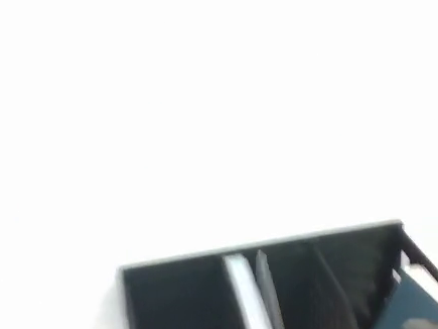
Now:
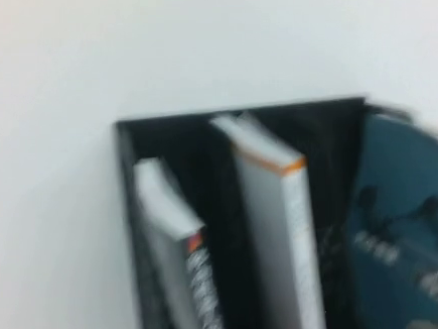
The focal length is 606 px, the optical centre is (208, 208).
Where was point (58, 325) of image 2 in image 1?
out of view
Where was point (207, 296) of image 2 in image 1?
out of view
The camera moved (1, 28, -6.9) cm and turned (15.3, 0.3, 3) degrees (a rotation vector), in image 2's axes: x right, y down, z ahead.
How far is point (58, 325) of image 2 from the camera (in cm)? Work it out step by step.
Match in image 1: out of view, so can't triangulate
Estimated depth: about 58.6 cm
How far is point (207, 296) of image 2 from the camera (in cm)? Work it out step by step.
Match in image 1: out of view, so can't triangulate
Estimated depth: about 36.5 cm
